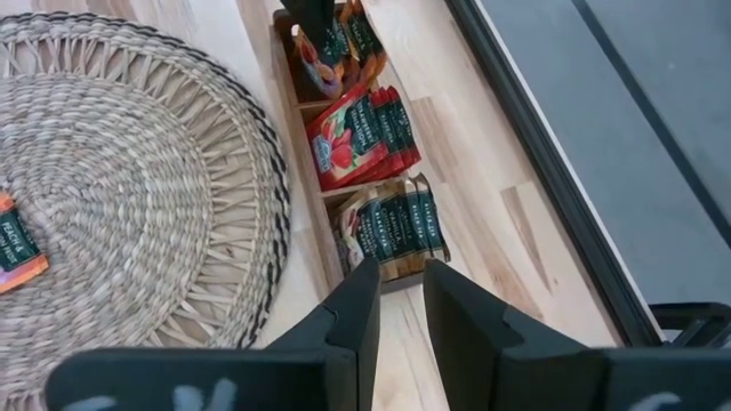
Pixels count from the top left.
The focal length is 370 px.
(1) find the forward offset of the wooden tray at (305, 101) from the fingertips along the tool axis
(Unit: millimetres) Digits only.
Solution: 232
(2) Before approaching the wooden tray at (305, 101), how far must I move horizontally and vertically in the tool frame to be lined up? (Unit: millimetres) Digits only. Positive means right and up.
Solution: (-63, 31)
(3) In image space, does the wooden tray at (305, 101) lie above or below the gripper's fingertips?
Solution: above
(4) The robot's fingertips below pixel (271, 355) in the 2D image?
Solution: no
